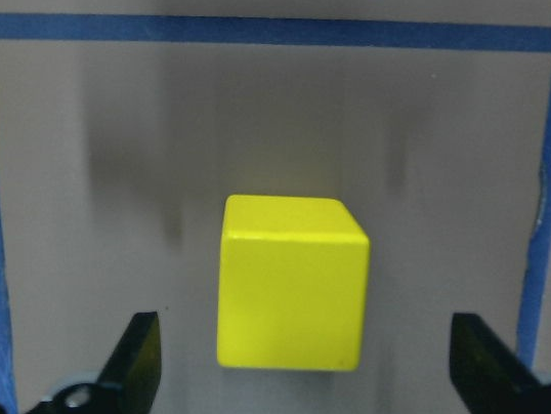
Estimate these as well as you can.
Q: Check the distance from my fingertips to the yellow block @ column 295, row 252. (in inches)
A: 0.4 in
